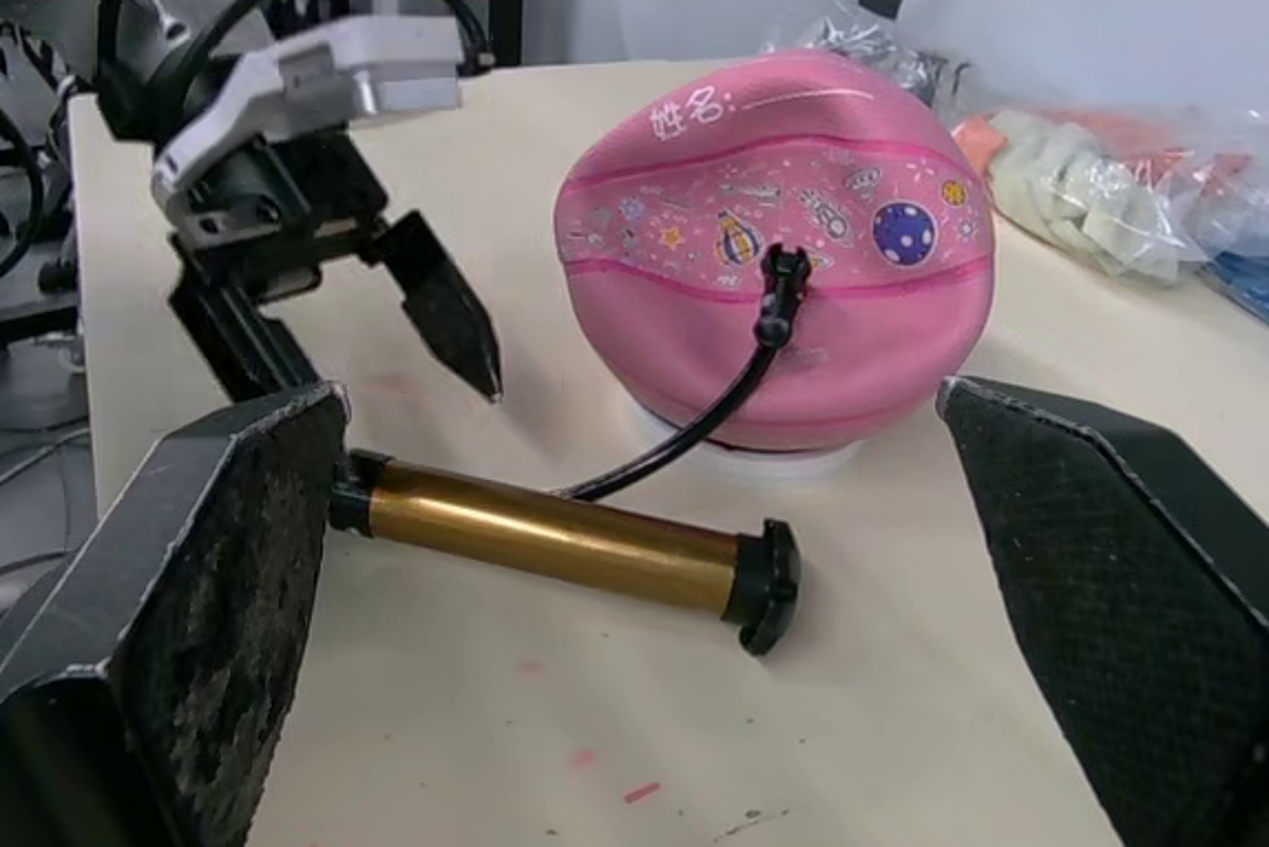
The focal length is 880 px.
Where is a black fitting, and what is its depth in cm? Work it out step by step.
Location: (766, 591)
Opposite edges: (751, 652), (778, 522)
Size in the image = sqrt((778 - 751)**2 + (652 - 522)**2) = 133 px
True size ~ 4.5 cm
Distance = focal length * true size / size in the image = 880 * 4.5 / 133 = 29.8 cm
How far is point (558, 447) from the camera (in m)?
0.37
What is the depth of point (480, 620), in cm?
29.1
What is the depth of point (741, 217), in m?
0.36
